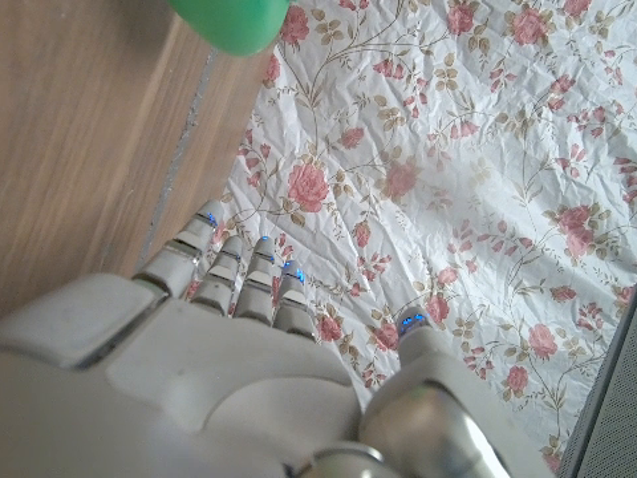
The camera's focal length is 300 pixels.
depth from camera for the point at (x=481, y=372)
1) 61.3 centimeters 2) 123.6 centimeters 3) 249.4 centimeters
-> 1
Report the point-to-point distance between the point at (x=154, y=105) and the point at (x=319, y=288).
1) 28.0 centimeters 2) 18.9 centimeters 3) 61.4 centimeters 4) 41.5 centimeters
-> 4
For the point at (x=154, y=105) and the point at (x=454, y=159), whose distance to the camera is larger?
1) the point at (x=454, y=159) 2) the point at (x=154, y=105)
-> 1
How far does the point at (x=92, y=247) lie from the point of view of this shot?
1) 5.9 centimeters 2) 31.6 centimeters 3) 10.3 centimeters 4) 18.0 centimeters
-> 4
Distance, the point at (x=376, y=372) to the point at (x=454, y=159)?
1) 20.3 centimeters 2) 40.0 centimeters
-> 2
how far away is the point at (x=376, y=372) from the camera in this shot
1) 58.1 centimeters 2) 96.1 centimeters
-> 1
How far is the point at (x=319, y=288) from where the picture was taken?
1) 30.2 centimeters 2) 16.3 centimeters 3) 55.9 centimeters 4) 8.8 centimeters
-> 3
